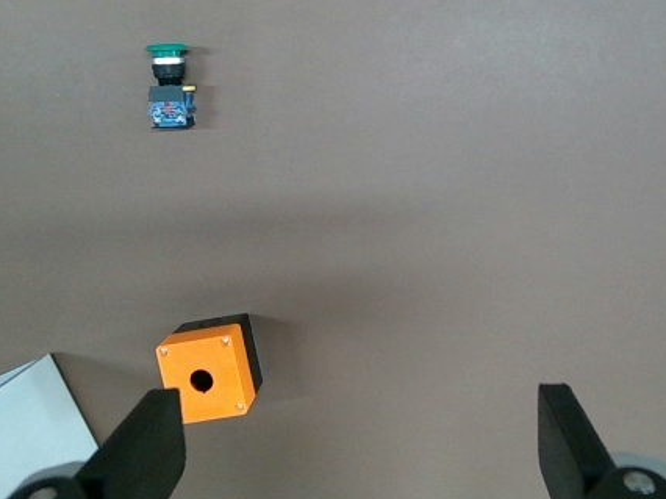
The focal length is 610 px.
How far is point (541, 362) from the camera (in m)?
0.619
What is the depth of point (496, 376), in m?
0.622
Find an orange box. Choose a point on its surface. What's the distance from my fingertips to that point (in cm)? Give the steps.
Where the fingertips would meet: at (361, 396), depth ≈ 16.4 cm
Orange box: at (208, 369), depth ≈ 55.6 cm
Ahead = object depth - fingertip depth = 55.6 - 16.4 = 39.2 cm
Right of the fingertips ≈ -16.6 cm
Down from the fingertips ≈ 11.9 cm
Distance = √(ahead² + right² + down²) = √(39.2² + (-16.6)² + 11.9²) = 44.2 cm
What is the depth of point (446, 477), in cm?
63.6
